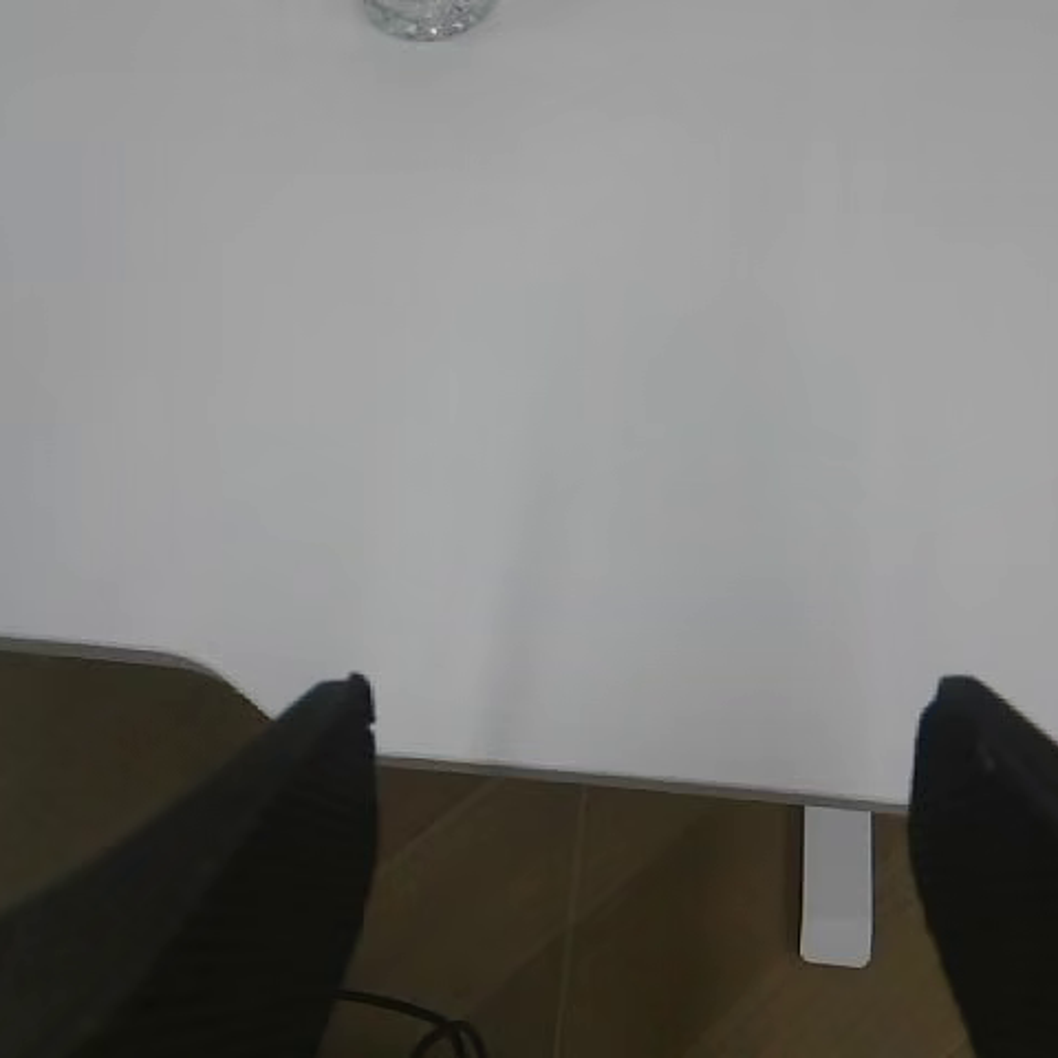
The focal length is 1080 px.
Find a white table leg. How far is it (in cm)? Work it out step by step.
Location: (836, 887)
Opposite edges: (801, 887), (873, 887)
Span in pixels = 873 - 801 = 72 px
Real span ≈ 7.0 cm
Distance from the camera = focal length · real span / span in pixels = 1080 · 7.0 / 72 = 105.0 cm
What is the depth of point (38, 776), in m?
1.081
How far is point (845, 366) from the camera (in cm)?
38.4
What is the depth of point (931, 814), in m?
0.113
